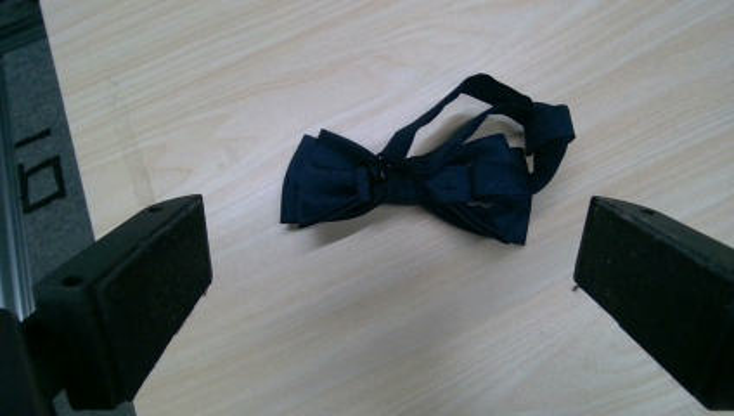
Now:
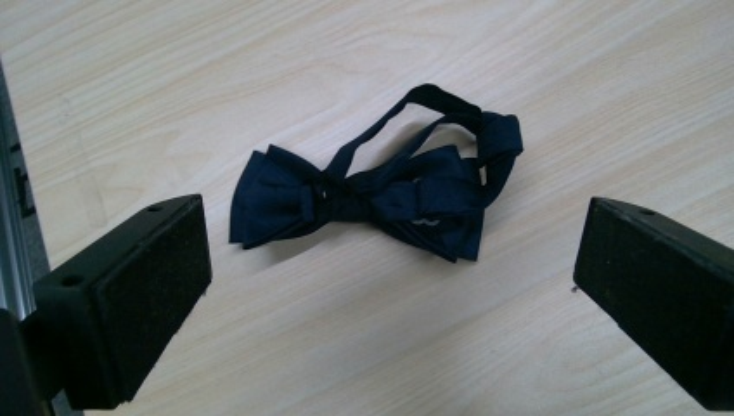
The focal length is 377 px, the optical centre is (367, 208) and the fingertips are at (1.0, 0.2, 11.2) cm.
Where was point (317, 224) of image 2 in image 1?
[370, 206]
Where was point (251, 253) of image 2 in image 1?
[301, 234]
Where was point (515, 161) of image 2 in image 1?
[567, 148]
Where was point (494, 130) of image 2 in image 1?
[545, 120]
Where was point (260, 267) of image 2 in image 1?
[310, 248]
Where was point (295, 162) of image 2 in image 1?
[347, 146]
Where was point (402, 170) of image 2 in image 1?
[455, 155]
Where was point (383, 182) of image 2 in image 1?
[438, 166]
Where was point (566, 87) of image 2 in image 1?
[607, 84]
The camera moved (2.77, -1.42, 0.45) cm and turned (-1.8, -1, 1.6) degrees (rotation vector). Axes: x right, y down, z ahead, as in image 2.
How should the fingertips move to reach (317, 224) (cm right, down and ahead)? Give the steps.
Match in image 1: (370, 206)
Lens distortion: small
Without the rotation = (370, 206) rotated by (1.8, 1, -1.6) degrees = (376, 194)
Disparity in x = 376 - 317 = 59 px
Pixels from centre = 376 - 367 = 9 px
Depth = (focal length * move right - pixels from centre * move ahead) / disparity = (377 * 2.77 - 9 * 0.45) / 59 = (1044.29 - 4.05) / 59 = 1040.24 / 59 = 17.6 cm
Right of the camera = (x - centre x) * depth / focal length = (317 - 367) * 17.6 / 377 = -2.3 cm
Down from the camera = (y - centre y) * depth / focal length = (224 - 208) * 17.6 / 377 = 0.7 cm
Offset = (right, down, depth) - fingertips = (-2.3, 0.7, 17.6) - (1.0, 0.2, 11.2) = (-3.3, 0.5, 6.4) cm
Between the fingers? no
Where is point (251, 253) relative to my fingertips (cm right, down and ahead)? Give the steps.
Match in image 1: (301, 234)
Lens distortion: small
Without the rotation = (301, 234) rotated by (1.8, 1, -1.6) degrees = (308, 224)
Disparity in x = 308 - 251 = 57 px
Pixels from centre = 308 - 367 = -59 px
Depth = (focal length * move right - pixels from centre * move ahead) / disparity = (377 * 2.77 - (-59) * 0.45) / 57 = (1044.29 - (-26.55)) / 57 = 1070.84 / 57 = 18.8 cm
Right of the camera = (x - centre x) * depth / focal length = (251 - 367) * 18.8 / 377 = -5.8 cm
Down from the camera = (y - centre y) * depth / focal length = (253 - 208) * 18.8 / 377 = 2.2 cm
Offset = (right, down, depth) - fingertips = (-5.8, 2.2, 18.8) - (1.0, 0.2, 11.2) = (-6.8, 2.0, 7.6) cm
Between the fingers? no
